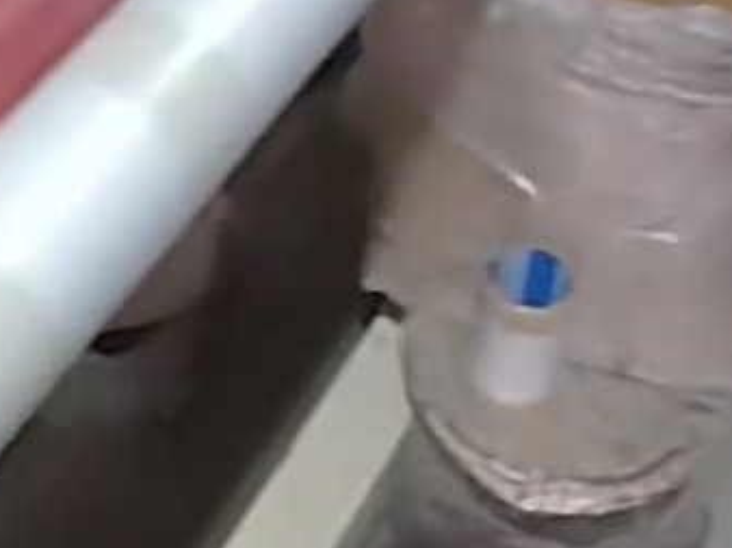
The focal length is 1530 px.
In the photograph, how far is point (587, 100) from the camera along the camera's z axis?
1299 millimetres

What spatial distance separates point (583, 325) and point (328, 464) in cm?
30.3

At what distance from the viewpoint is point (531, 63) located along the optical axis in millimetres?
1295

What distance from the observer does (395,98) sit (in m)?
1.41

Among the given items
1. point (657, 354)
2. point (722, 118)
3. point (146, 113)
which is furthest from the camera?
point (657, 354)

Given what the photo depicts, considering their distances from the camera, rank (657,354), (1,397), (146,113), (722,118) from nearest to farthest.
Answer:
1. (1,397)
2. (146,113)
3. (722,118)
4. (657,354)

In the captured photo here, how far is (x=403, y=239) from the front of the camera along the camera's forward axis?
1.46 m

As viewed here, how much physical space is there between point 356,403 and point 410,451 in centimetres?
7.5

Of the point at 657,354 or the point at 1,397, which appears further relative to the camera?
the point at 657,354

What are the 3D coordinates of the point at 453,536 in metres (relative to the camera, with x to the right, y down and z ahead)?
(0.088, 0.265, 1.558)

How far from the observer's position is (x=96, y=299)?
0.60m

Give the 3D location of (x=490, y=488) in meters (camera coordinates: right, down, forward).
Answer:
(0.116, 0.200, 1.436)

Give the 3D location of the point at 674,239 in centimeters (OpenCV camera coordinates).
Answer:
(27.1, -3.1, 135.5)

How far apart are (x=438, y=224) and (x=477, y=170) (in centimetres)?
7.6

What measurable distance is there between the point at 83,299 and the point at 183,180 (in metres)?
0.07

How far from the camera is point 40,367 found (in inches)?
22.98

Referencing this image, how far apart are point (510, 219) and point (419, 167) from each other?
0.10m

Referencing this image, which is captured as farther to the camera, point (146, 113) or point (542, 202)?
point (542, 202)

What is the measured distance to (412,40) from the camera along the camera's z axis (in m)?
1.37

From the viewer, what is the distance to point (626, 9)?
1.26 meters

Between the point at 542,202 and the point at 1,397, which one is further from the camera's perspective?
the point at 542,202

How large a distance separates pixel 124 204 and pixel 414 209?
2.707 feet

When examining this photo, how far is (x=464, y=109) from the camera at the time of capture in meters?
1.34
